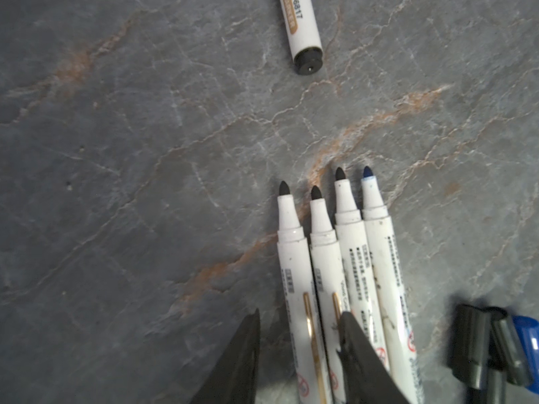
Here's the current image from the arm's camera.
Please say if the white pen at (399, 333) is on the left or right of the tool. right
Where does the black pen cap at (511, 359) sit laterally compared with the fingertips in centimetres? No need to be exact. right by 11 cm
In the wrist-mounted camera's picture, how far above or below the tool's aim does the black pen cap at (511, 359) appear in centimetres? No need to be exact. down by 3 cm
